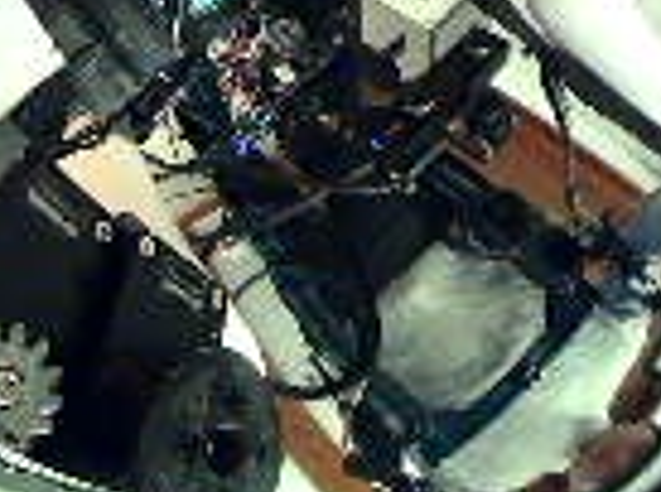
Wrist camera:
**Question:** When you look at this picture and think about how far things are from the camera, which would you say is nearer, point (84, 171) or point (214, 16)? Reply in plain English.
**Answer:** point (84, 171)

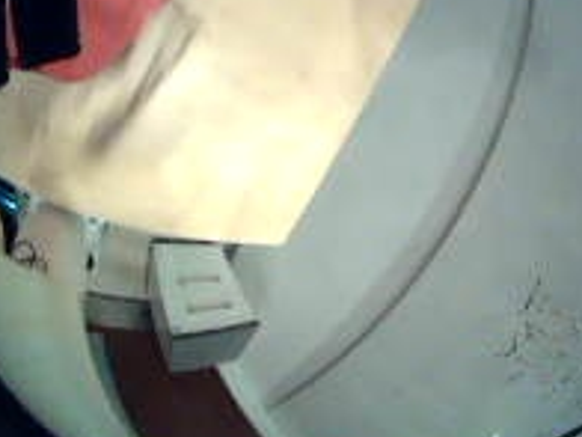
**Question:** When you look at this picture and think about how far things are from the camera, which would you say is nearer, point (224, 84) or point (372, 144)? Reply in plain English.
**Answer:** point (224, 84)

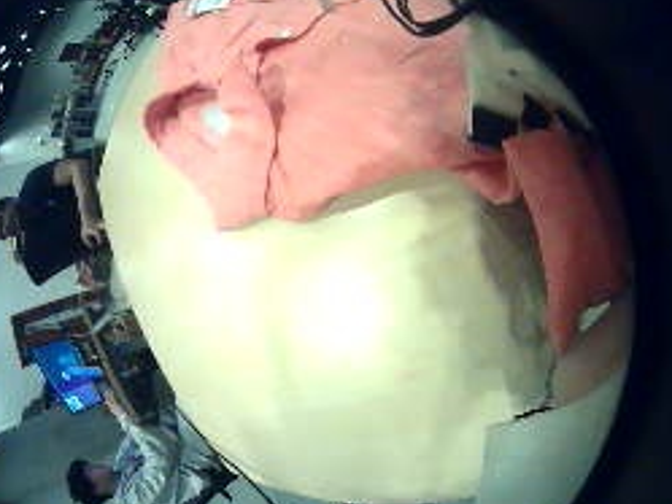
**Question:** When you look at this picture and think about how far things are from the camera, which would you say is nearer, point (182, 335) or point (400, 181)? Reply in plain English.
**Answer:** point (400, 181)

